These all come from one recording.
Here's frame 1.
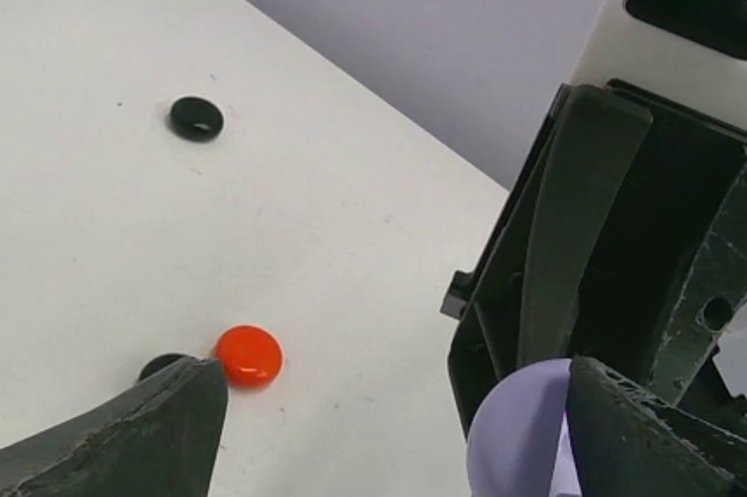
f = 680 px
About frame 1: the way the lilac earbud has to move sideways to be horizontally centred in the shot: left.
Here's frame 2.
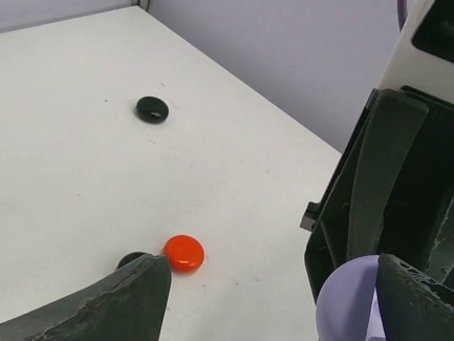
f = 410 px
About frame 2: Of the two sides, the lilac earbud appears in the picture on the right.
